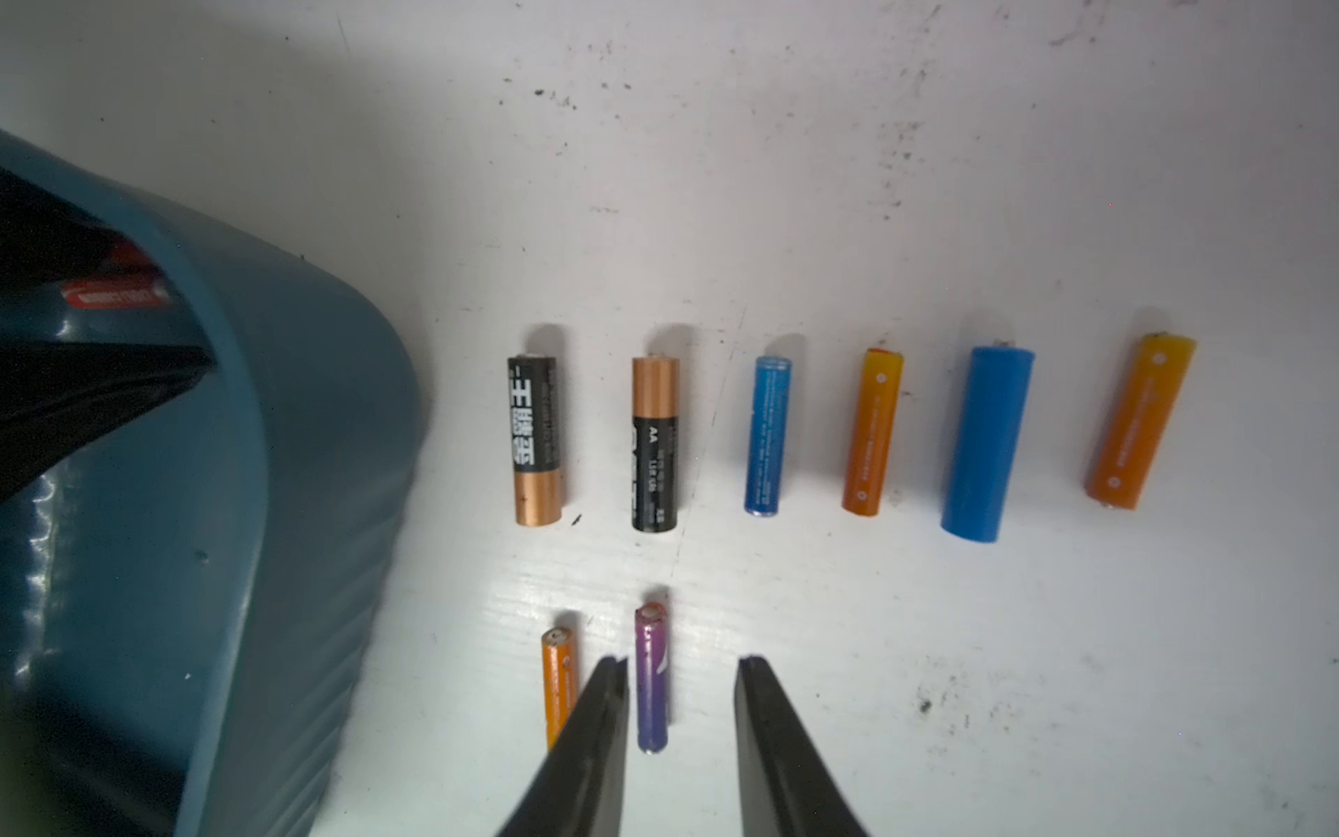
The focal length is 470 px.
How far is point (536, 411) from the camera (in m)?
0.138
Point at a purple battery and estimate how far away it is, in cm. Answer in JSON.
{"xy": [651, 677], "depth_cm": 15.0}
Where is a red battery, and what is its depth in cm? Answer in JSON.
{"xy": [115, 294], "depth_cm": 13.8}
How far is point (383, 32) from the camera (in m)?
0.142
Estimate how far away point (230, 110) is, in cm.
15.1
